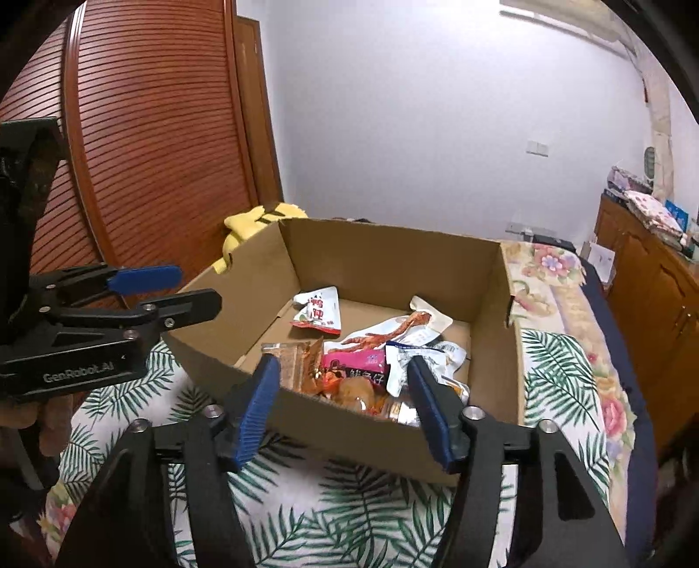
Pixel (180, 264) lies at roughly 81.3 centimeters from the camera.
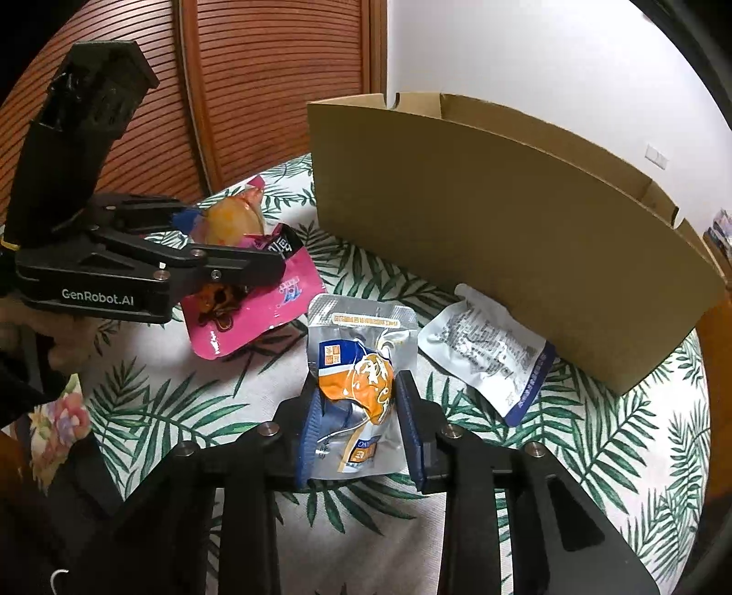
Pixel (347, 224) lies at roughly 23.5 centimeters from the camera.
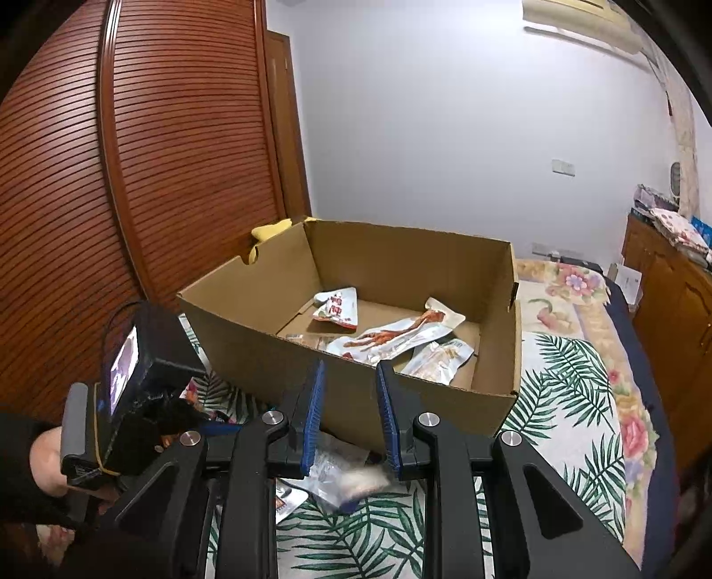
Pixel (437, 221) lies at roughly 189.6 centimeters from the camera.
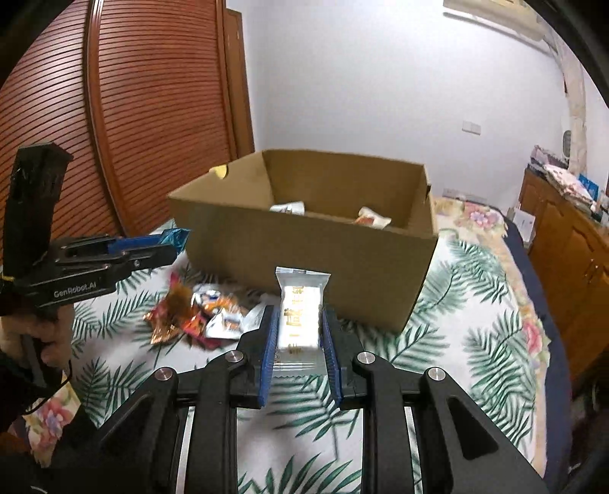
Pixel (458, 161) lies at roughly 149.7 centimeters from the camera.
